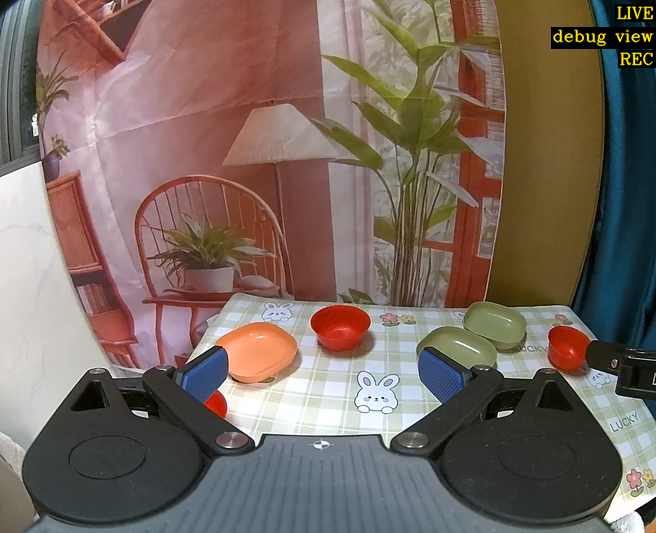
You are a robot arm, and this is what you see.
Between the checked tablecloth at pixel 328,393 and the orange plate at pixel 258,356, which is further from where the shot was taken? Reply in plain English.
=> Of the orange plate at pixel 258,356 and the checked tablecloth at pixel 328,393, the more remote from the camera is the orange plate.
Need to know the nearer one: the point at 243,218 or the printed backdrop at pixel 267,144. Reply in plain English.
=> Between the point at 243,218 and the printed backdrop at pixel 267,144, the one that comes first in depth is the printed backdrop at pixel 267,144.
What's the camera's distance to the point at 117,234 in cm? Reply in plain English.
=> The point at 117,234 has a depth from the camera of 70.8 cm.
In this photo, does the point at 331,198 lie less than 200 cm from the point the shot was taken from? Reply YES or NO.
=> YES
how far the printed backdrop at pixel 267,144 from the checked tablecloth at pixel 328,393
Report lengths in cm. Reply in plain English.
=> The actual distance between the printed backdrop at pixel 267,144 and the checked tablecloth at pixel 328,393 is close to 50.3 cm.
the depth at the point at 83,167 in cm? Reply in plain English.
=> The distance from the camera to the point at 83,167 comes out to 60.2 cm.
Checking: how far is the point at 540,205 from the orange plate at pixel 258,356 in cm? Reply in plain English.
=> The Euclidean distance from the point at 540,205 to the orange plate at pixel 258,356 measures 76.6 cm.
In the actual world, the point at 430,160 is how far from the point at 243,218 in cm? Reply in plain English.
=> The point at 430,160 and the point at 243,218 sit about 44.1 cm from each other.
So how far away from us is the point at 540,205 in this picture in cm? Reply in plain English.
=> In this image, the depth of the point at 540,205 is roughly 62.1 cm.
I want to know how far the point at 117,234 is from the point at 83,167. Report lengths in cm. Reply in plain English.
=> The vector from the point at 117,234 to the point at 83,167 has a length of 22.1 cm.
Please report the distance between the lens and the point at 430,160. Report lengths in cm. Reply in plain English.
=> In camera coordinates, the point at 430,160 has a depth of 58.5 cm.
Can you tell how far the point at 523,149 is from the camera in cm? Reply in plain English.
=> The distance from the camera to the point at 523,149 is 57.1 cm.
